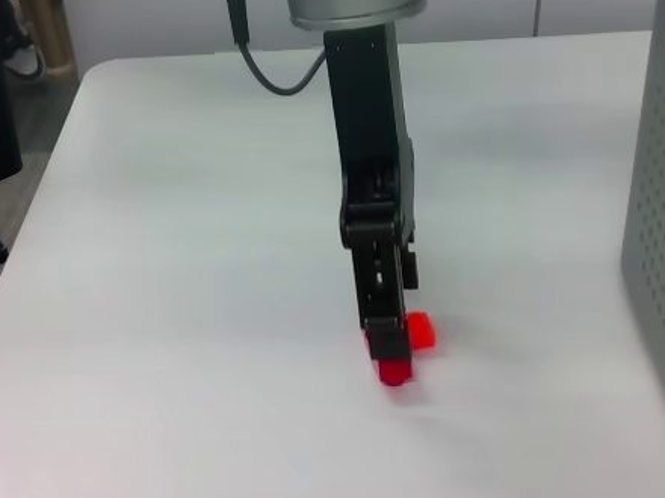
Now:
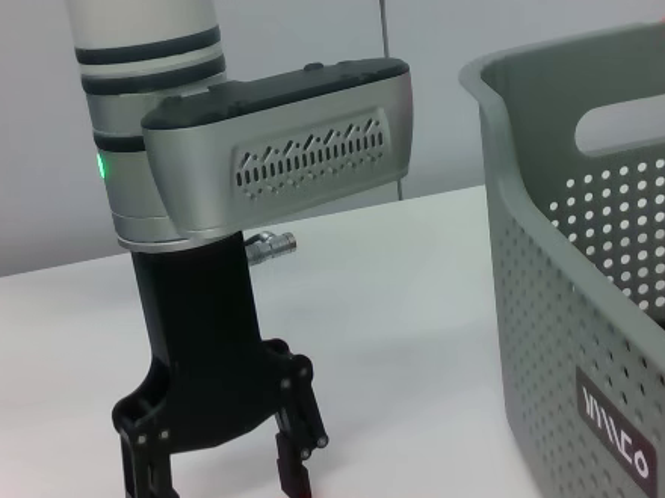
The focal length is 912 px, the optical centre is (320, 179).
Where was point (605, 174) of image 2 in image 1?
out of view
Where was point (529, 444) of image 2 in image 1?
[642, 292]
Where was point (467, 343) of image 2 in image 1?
[587, 188]
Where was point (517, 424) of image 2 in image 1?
[632, 272]
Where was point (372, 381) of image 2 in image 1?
[485, 210]
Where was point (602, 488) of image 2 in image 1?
out of view
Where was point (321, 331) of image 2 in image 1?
[438, 155]
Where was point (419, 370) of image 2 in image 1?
[534, 207]
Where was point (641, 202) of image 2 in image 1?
out of view
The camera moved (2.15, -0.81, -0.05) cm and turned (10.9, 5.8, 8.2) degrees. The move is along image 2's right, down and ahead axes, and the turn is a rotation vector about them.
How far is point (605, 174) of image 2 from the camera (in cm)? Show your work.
Match in image 1: out of view, so can't triangulate
Depth ≈ 46.8 cm
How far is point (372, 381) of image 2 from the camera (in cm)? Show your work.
Match in image 1: (485, 210)
Lens distortion: small
Without the rotation = (485, 210) rotated by (-10.9, -5.8, -8.2) degrees = (409, 367)
Disparity in x = 409 − 372 = 37 px
Pixels from centre = 409 − 320 = 89 px
Depth = (focal length × move right − pixels from centre × move ahead) ÷ disparity = (912 × 2.15 − 89 × (-0.05)) ÷ 37 = (1960.8 − (-4.45)) ÷ 37 = 1965.25 ÷ 37 = 53.1 cm
